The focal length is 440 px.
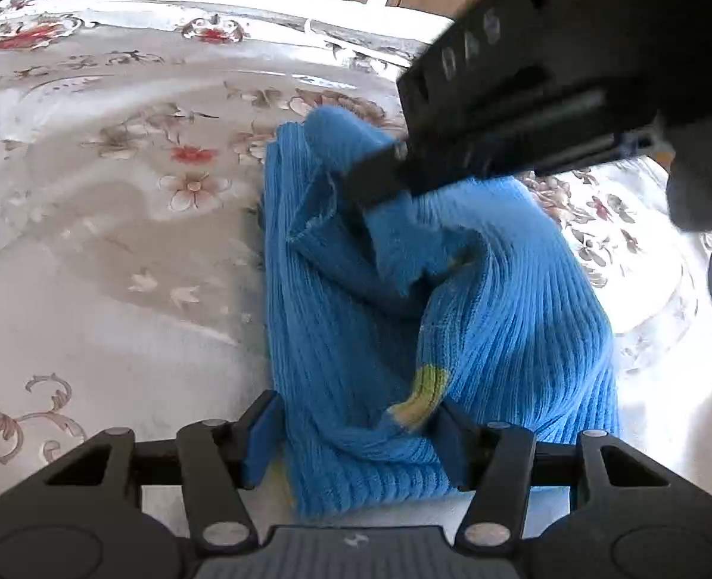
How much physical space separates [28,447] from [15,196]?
0.506 feet

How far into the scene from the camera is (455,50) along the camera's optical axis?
8.4 cm

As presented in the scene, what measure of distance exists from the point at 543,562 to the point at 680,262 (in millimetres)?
502

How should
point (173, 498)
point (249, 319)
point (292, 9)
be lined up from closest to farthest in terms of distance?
point (173, 498) → point (249, 319) → point (292, 9)

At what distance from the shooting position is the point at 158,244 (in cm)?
20.4

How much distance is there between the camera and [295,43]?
1.801 feet

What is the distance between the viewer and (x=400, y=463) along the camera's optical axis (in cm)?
13.3

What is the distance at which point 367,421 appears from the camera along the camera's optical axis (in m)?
0.143

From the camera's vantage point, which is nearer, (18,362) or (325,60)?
(18,362)

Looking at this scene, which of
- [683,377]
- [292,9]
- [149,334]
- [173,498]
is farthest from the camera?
[292,9]

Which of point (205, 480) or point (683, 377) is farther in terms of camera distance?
point (683, 377)

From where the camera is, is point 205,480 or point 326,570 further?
point 205,480

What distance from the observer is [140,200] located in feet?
0.732

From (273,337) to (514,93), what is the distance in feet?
0.411

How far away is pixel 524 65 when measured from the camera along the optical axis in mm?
76

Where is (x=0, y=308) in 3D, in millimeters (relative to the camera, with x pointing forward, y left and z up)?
(143, 151, -7)

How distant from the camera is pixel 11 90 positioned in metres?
0.239

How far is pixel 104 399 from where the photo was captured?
0.139 m

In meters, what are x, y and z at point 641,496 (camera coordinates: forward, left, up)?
(0.060, -0.050, -0.036)

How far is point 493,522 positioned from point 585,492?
22 mm

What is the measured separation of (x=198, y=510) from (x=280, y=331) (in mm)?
108

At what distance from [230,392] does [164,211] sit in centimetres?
11.5

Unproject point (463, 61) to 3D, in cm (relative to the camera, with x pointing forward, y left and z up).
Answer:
(8.3, -2.3, 4.8)
